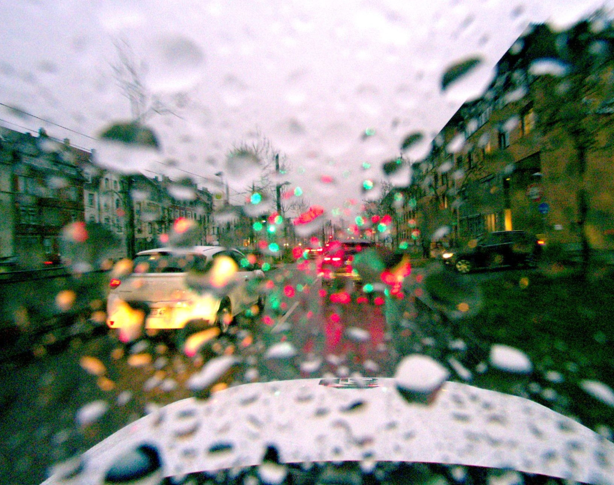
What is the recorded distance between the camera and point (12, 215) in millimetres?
44180

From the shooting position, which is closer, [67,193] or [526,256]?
[526,256]

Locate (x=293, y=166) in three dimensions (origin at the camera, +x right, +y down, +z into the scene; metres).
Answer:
(-0.78, -4.82, 23.44)

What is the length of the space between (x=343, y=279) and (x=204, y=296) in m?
5.06

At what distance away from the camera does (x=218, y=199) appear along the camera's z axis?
16.7 m

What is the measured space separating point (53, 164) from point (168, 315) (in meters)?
55.9

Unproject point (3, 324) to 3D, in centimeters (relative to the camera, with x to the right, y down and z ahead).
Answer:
(-431, 117, 570)

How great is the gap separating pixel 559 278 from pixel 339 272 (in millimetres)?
5781

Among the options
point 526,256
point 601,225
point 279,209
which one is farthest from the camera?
point 279,209

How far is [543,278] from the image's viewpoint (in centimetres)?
923

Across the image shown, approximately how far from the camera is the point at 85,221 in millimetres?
55448

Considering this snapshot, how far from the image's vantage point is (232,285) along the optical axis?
6.31 metres

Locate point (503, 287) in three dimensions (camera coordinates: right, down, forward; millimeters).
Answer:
(4790, 1090, 8367)

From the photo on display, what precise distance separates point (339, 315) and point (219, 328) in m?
4.80

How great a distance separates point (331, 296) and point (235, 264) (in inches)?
150

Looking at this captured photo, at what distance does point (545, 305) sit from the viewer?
6.25 m

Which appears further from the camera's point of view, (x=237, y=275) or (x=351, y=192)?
(x=351, y=192)

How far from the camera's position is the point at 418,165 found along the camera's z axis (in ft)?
62.3

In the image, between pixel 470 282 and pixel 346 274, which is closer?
pixel 346 274

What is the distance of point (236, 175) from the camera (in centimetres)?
2353

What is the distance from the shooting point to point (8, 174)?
44.0m

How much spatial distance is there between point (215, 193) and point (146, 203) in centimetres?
5993

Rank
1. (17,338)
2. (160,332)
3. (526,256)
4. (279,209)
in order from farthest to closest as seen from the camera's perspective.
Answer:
(279,209)
(526,256)
(17,338)
(160,332)
